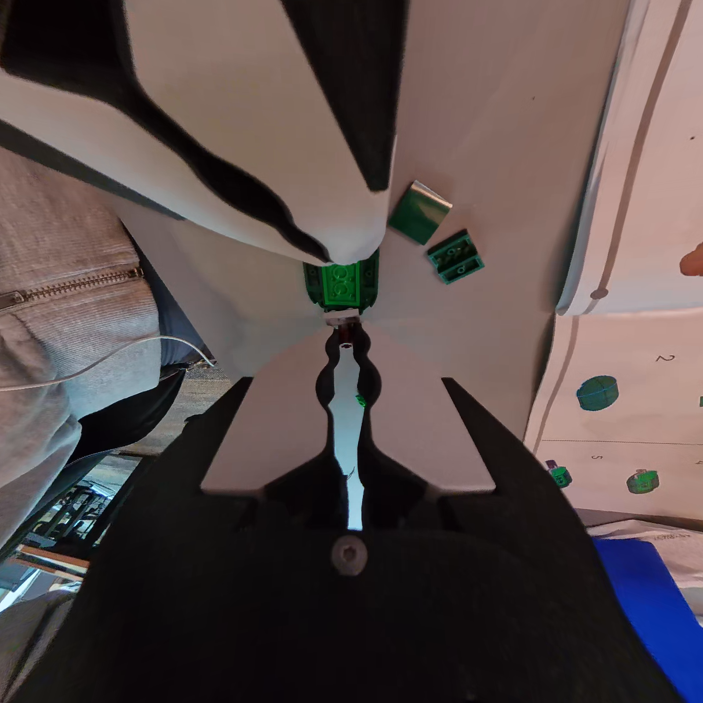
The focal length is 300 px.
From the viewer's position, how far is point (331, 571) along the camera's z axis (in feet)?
0.156

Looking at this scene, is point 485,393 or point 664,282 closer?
point 664,282

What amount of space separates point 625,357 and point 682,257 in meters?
0.052

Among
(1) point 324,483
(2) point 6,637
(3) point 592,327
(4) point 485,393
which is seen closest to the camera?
(1) point 324,483

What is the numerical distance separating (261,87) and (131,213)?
0.426ft

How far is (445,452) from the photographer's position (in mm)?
71

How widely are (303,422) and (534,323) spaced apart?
11.2 cm

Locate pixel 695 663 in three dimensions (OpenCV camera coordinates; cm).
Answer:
(21.2, 19.3, 18.2)

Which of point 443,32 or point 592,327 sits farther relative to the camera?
point 592,327

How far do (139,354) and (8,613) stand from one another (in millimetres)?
206

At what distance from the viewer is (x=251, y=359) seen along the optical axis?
0.187 metres

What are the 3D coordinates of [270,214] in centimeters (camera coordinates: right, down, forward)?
(-2.1, -3.6, 7.8)

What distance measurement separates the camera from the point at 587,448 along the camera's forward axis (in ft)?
0.598

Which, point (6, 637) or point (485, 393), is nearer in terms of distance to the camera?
point (485, 393)

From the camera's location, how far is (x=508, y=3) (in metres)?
0.073

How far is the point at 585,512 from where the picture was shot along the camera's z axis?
23.8 centimetres

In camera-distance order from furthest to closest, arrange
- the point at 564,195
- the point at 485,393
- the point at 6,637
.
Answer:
1. the point at 6,637
2. the point at 485,393
3. the point at 564,195

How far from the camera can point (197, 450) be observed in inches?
2.79

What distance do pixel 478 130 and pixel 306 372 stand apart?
3.60 inches

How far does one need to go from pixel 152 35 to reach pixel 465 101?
0.084 m

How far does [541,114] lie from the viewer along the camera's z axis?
0.085m

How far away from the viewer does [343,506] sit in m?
0.269

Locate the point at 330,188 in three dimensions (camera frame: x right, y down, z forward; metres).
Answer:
(-0.004, -0.032, 0.059)
